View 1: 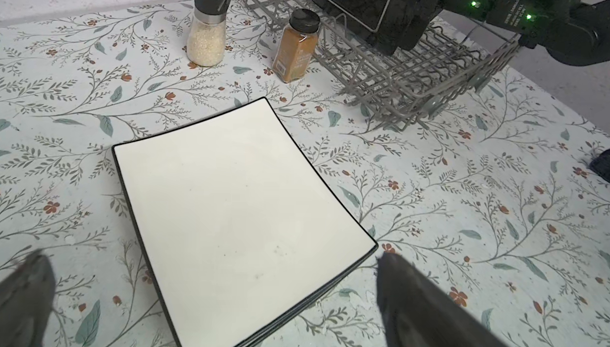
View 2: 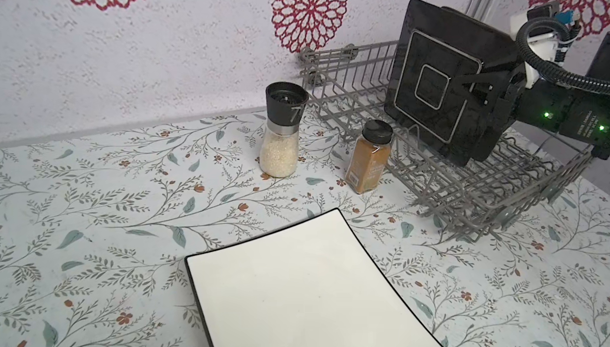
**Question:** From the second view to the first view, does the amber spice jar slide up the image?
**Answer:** Yes.

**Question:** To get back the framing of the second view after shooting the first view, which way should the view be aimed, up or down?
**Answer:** Up.

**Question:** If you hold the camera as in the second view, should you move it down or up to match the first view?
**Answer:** Down.

